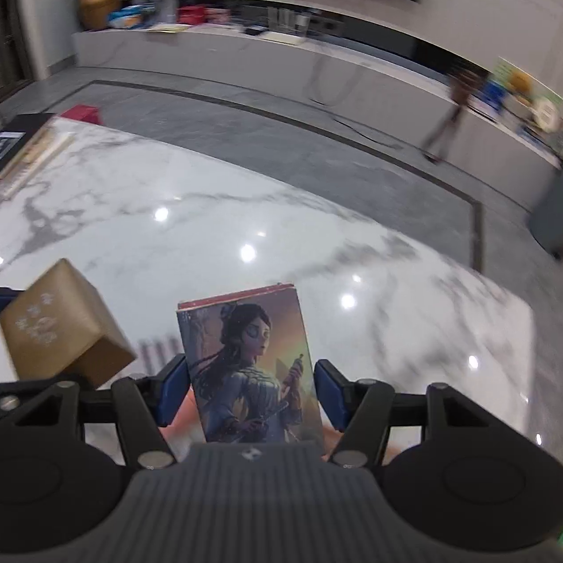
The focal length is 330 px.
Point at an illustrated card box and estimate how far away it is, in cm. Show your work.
Position in the image: (245, 346)
Edge pixels: (193, 388), (311, 365)
Size in the image = √((311 − 193)² + (388 − 365)²) = 120 px
Physical size ≈ 4.7 cm
Distance from the camera = focal length × physical size / size in the image = 330 × 4.7 / 120 = 12.9 cm
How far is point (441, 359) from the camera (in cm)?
36.5
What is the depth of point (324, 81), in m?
1.326
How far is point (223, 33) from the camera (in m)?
1.350
